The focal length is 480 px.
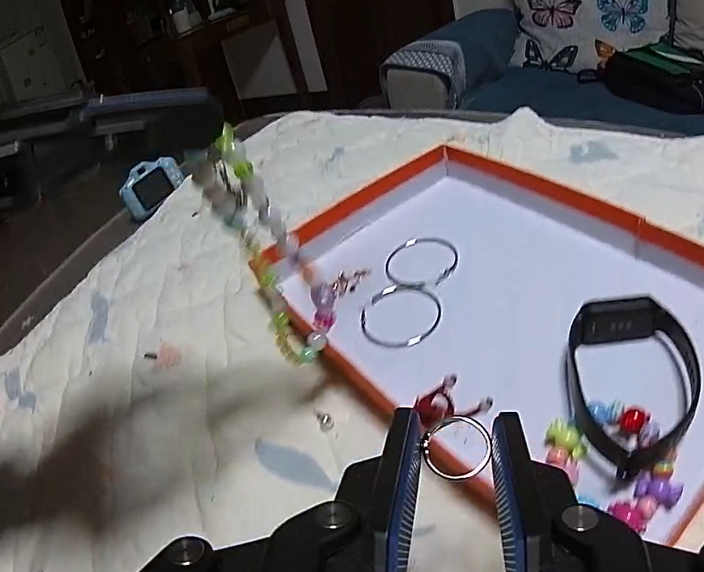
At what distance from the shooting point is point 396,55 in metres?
1.389

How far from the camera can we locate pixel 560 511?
0.074 m

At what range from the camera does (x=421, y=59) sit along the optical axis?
133.1cm

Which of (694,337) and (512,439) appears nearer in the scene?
(512,439)

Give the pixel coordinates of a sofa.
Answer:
(643, 122)

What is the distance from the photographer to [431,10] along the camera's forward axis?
2.022 m

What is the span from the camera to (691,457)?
0.547 ft

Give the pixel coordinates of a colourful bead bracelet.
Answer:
[645, 482]

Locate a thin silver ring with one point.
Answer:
[460, 449]

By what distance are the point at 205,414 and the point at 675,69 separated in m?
1.479

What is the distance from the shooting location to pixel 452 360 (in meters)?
0.255

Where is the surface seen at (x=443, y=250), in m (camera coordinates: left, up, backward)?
(-0.063, 0.024, -0.328)

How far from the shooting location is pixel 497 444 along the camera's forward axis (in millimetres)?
103

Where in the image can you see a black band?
(629, 362)

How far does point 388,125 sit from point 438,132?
0.245ft

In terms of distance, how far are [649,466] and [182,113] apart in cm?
22.6

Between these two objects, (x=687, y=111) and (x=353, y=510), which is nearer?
(x=353, y=510)

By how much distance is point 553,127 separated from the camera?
0.434m

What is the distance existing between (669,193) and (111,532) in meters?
0.447

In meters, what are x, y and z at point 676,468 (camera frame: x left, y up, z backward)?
(-0.140, -0.082, -0.167)
